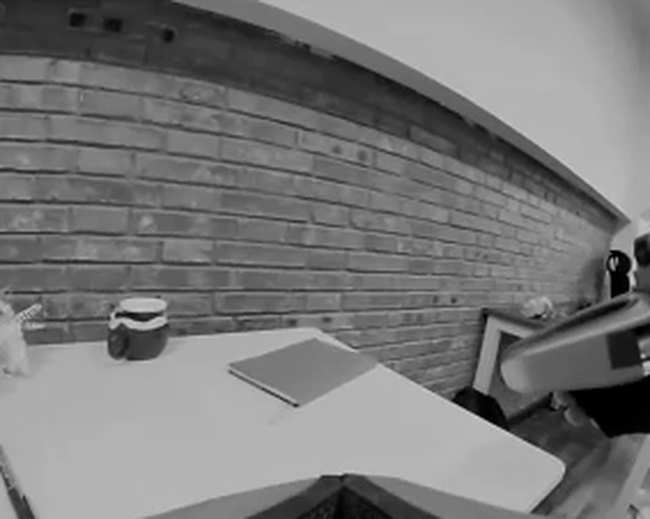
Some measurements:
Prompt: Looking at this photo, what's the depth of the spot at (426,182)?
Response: ~111.1 cm

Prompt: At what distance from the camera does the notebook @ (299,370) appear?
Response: ~54.0 cm

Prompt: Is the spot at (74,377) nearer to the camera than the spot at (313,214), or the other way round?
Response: the spot at (74,377)

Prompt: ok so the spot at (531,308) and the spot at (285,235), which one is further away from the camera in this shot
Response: the spot at (531,308)

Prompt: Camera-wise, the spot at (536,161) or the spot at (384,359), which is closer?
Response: the spot at (384,359)

